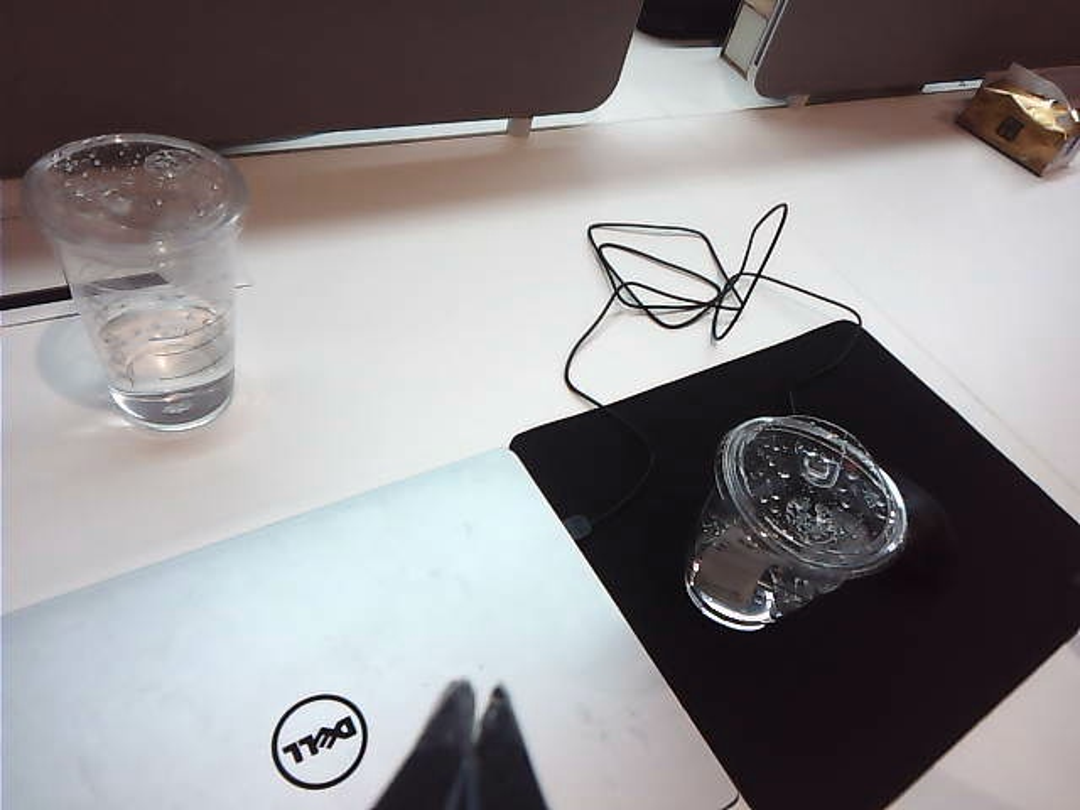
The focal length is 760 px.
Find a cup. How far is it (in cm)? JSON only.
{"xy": [792, 523], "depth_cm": 37.0}
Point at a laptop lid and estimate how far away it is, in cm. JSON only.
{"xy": [218, 643], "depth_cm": 35.8}
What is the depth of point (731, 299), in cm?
66.3
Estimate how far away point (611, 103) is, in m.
0.856
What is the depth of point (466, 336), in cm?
55.8
